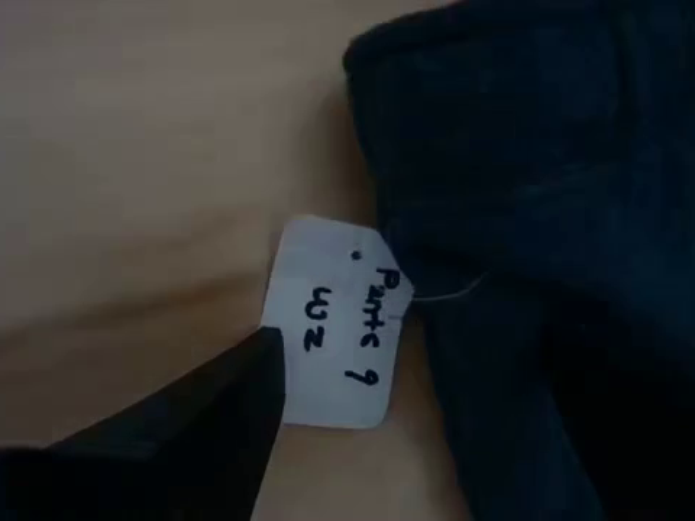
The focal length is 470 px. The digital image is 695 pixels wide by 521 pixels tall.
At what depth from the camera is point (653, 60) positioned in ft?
0.340

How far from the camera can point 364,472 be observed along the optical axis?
0.110m

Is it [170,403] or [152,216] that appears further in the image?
[152,216]

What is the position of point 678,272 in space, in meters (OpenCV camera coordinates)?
(0.079, 0.003, 0.105)

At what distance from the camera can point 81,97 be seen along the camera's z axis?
0.320ft

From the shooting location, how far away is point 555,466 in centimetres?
10.4

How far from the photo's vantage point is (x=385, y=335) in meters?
0.110

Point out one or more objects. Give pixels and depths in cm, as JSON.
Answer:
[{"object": "white paper tag", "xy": [342, 340], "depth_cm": 10.8}]

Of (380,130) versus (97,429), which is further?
(380,130)

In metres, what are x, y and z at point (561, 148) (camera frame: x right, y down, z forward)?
(0.044, -0.023, 0.093)

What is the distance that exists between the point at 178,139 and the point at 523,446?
10.2 centimetres

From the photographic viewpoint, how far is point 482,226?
94 mm

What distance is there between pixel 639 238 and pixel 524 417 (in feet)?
0.157

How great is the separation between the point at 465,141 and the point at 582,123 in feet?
0.085

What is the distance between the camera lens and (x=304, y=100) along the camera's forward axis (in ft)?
0.369

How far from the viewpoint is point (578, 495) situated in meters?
0.106

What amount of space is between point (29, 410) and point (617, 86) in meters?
0.134
